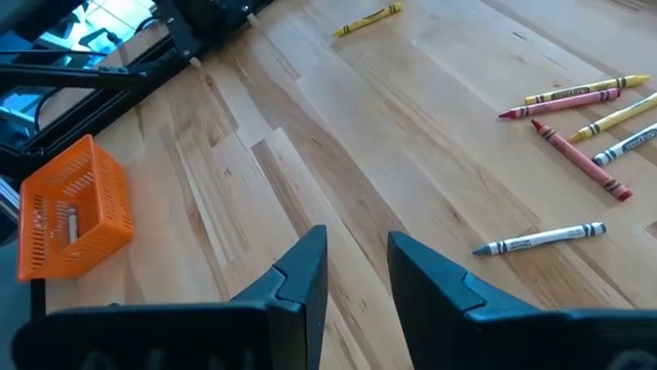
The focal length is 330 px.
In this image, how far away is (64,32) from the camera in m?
1.468

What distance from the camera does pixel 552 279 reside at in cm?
24.2

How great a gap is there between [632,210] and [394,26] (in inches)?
11.85

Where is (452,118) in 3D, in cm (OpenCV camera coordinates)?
(11.5, -6.5, 32.4)

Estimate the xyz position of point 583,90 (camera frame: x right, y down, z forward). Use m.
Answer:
(0.216, -0.082, 0.286)

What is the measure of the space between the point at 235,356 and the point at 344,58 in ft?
1.342

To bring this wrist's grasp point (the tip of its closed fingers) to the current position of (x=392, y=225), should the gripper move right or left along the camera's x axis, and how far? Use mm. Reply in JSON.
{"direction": "right", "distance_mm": 42}

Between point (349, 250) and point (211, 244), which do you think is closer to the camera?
point (349, 250)

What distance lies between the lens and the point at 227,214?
1.203ft

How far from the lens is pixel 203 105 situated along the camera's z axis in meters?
0.459

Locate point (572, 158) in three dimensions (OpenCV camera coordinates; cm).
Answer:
(19.4, -2.2, 26.9)

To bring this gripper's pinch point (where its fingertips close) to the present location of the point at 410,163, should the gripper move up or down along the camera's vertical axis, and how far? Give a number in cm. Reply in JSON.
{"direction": "up", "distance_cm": 3.9}

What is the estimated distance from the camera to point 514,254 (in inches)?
10.11

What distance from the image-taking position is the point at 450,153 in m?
0.309

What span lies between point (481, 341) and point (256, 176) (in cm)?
34.3

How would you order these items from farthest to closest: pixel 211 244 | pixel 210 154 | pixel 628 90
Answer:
pixel 210 154 > pixel 211 244 > pixel 628 90

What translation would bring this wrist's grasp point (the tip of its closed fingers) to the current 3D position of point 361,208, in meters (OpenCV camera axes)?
(0.015, 0.003, 0.207)

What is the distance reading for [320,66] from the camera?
0.414m

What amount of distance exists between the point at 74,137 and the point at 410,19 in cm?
52.1

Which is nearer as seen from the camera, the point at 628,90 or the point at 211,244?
the point at 628,90

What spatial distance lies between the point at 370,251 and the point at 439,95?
17.4cm

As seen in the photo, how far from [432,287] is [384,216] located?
0.237 metres

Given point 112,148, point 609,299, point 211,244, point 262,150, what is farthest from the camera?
point 112,148

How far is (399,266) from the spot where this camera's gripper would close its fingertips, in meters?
0.019

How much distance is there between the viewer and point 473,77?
33.4cm

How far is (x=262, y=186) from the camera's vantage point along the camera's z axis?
36.7cm

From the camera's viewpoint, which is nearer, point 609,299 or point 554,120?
point 609,299
